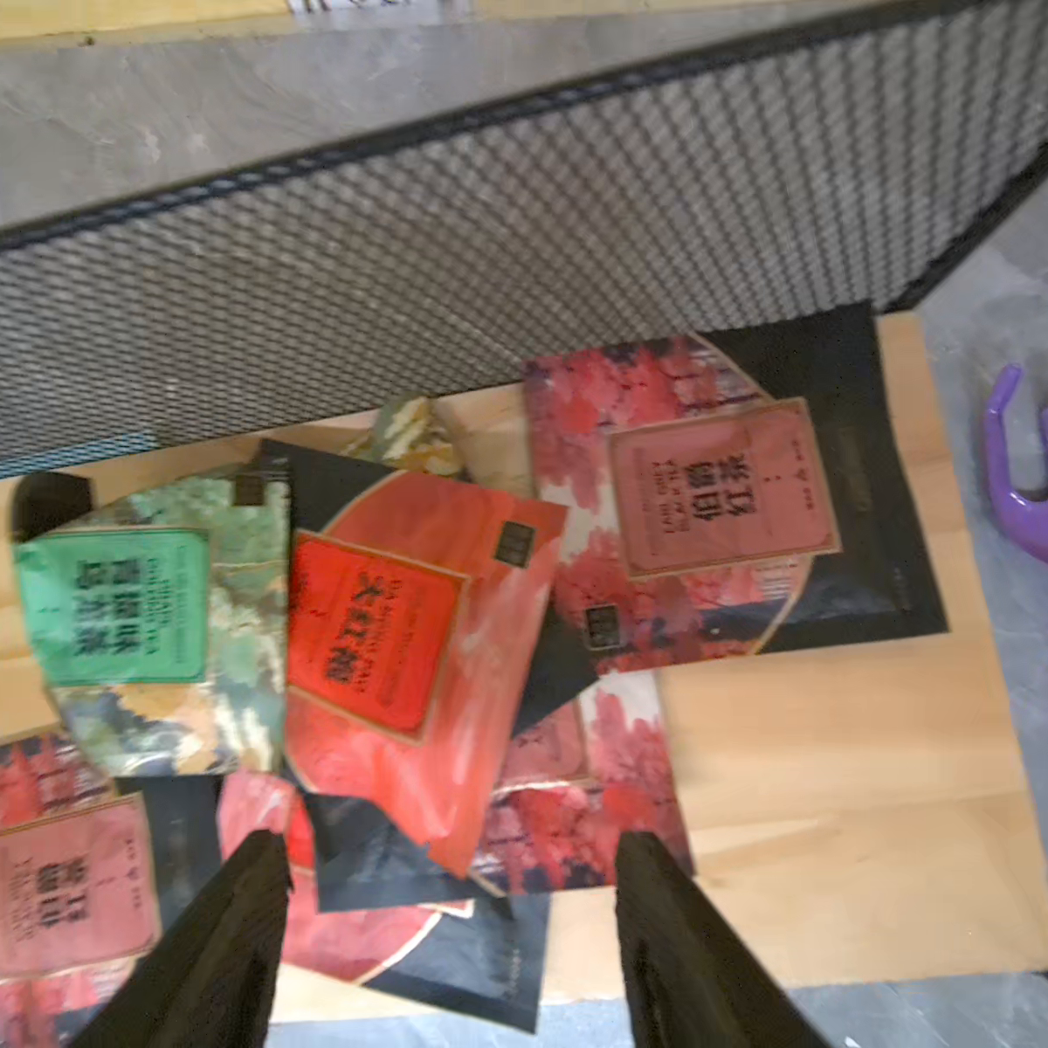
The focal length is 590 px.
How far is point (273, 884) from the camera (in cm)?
8.4
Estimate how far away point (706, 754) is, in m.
0.15
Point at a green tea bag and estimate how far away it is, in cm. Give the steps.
Location: (157, 583)
Opposite edges: (27, 625), (286, 616)
Span in the image = √((286 − 27)² + (625 − 616)²) = 259 px
True span ≈ 6.4 cm
Depth = focal length × true span / span in the image = 590 × 6.4 / 259 = 14.6 cm
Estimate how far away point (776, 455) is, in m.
0.15
